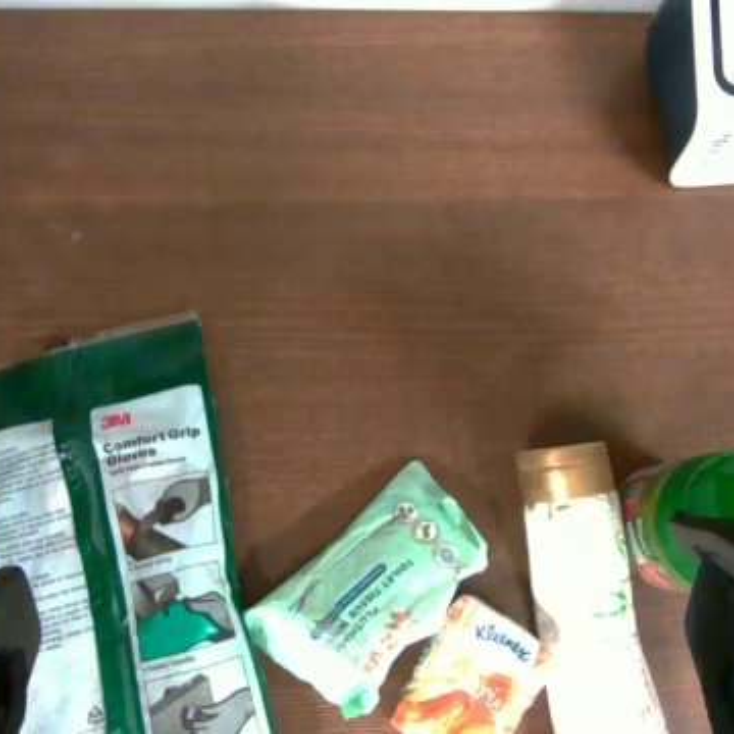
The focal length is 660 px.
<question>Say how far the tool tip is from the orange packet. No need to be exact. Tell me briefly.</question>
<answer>The Euclidean distance from the gripper fingertips to the orange packet is 27 centimeters.</answer>
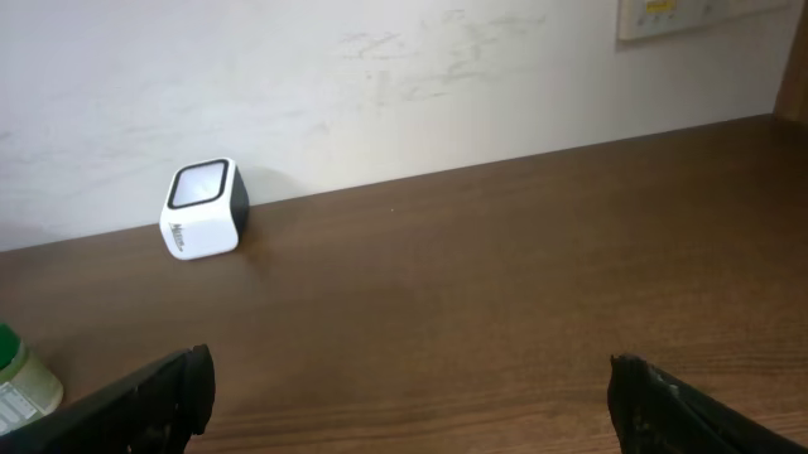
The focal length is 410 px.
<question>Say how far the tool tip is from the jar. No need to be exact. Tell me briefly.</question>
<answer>The Euclidean distance from the gripper fingertips to the jar is 37 centimeters.</answer>
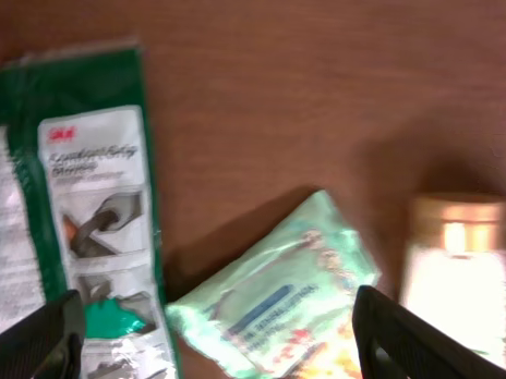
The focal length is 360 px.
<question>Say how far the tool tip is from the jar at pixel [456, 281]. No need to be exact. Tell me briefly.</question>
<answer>The Euclidean distance from the gripper fingertips to the jar at pixel [456, 281] is 17 centimeters.</answer>
